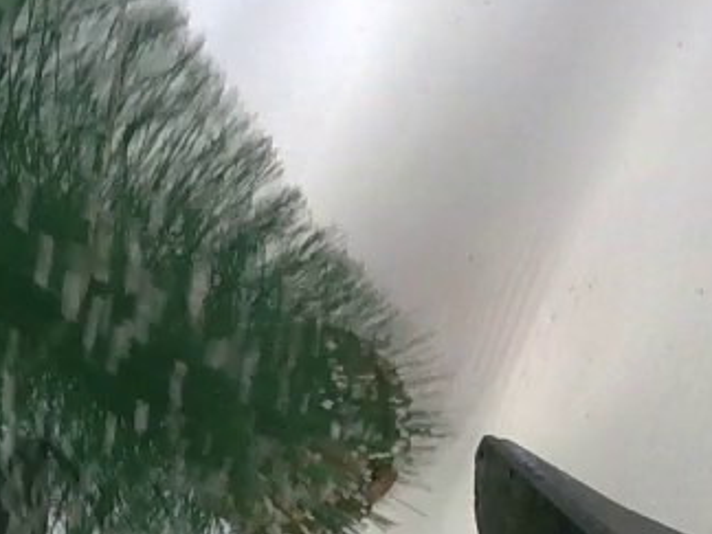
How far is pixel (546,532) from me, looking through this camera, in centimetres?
About 11 centimetres.
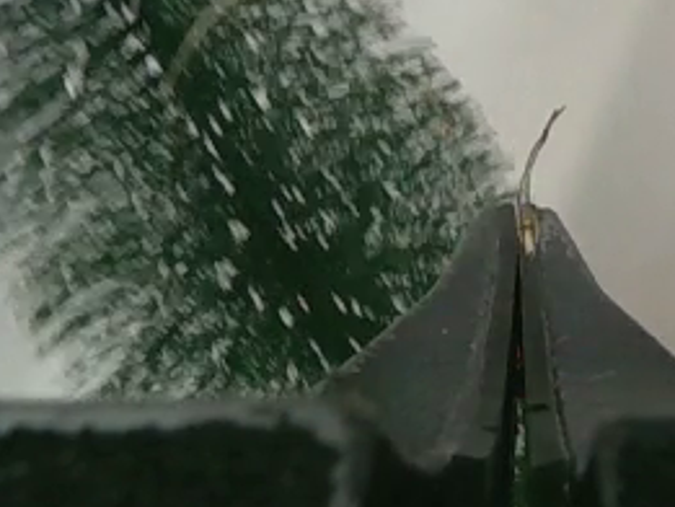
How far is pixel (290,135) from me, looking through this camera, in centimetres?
About 19 centimetres.
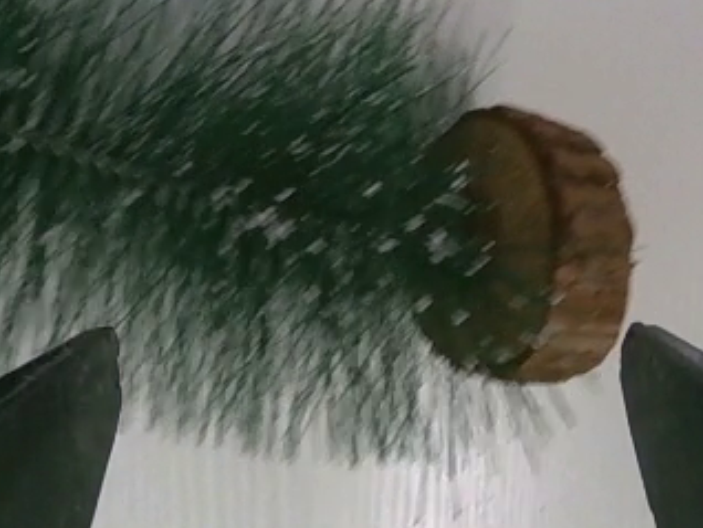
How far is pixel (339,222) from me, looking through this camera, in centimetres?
About 25 centimetres.
